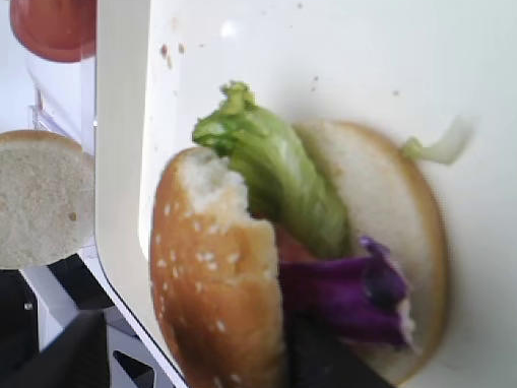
[request] left/right + up/down from the tool axis to the purple cabbage strip
Give it in meters.
[reply] right 0.035 meters, up 0.017 meters
[request] Checking: how far is the purple cabbage strip from my camera right now? Give it in meters.
[reply] around 0.110 meters
